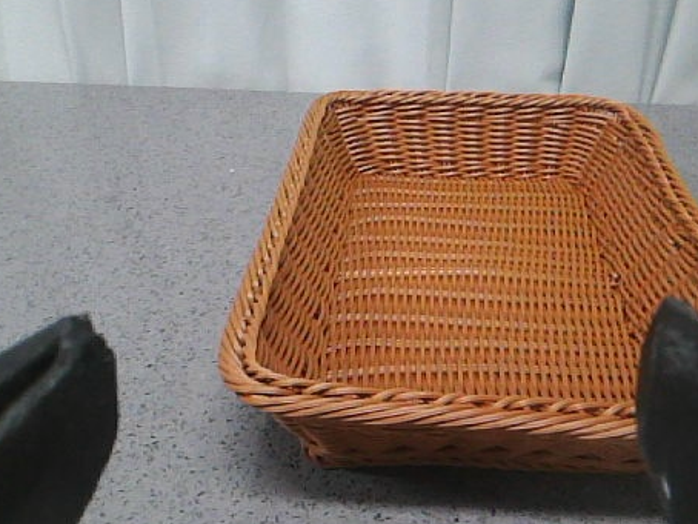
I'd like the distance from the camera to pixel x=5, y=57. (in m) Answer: 0.754 m
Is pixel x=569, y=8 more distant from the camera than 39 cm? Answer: Yes
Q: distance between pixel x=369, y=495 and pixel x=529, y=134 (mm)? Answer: 324 mm
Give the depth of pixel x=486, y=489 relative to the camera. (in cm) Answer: 34.2 cm
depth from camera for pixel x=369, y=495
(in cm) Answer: 33.9 cm
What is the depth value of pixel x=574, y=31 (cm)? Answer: 69.6 cm
